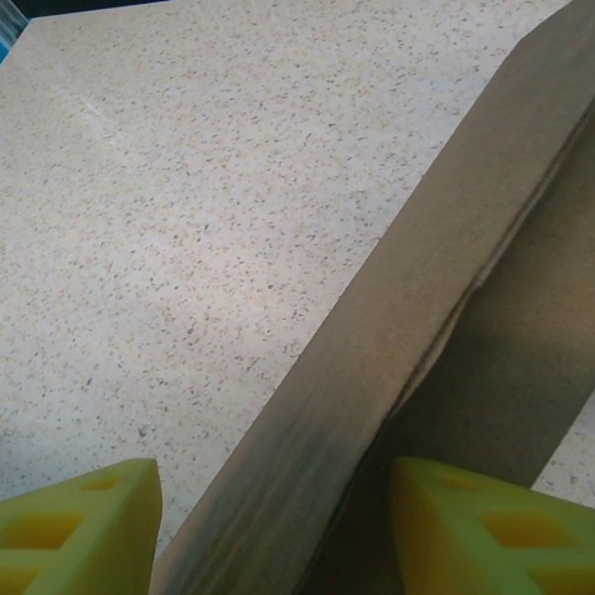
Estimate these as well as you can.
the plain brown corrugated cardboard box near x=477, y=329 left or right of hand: right
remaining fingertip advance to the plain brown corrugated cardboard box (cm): 2
